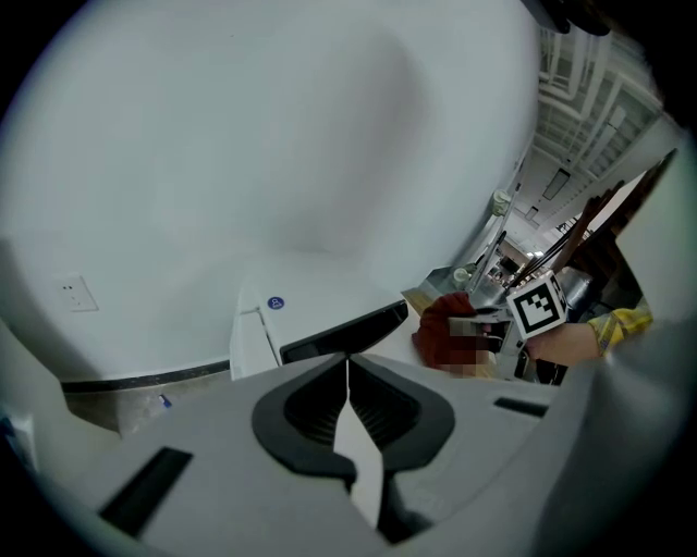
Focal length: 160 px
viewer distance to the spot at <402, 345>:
29 centimeters.
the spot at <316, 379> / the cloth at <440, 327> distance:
29 centimeters.
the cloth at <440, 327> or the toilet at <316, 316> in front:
The toilet.
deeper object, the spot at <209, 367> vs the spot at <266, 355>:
The spot at <209, 367>.
